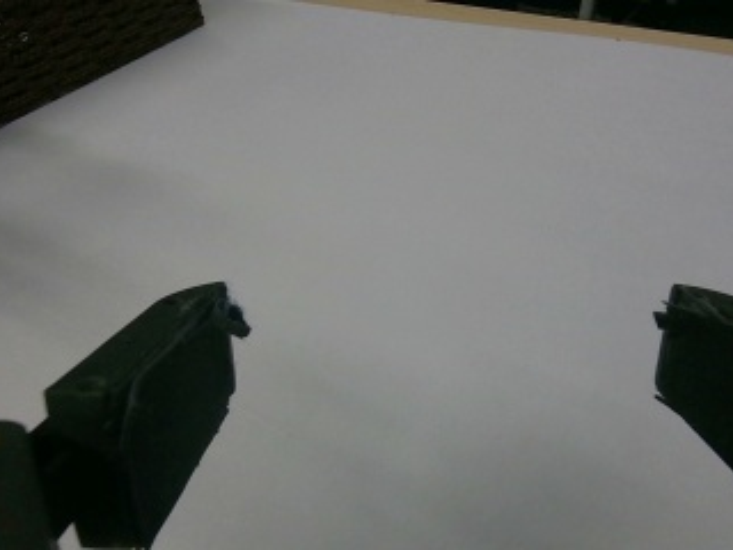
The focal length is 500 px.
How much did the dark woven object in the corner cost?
The photo can't tell me what it cost.

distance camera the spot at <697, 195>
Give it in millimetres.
248

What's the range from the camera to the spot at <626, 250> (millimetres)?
228

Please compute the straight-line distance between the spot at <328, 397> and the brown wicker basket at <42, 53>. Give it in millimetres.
356

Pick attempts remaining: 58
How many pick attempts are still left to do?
There are 58 pick attempts left.

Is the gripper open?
Yes, it's open.

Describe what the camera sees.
Two dark gripper fingers reach in from the lower left and the right, over a plain white surface. A dark brown object with a woven texture is partly visible in the top left corner. Along the top there is a pale tan edge with a dark area beyond it.

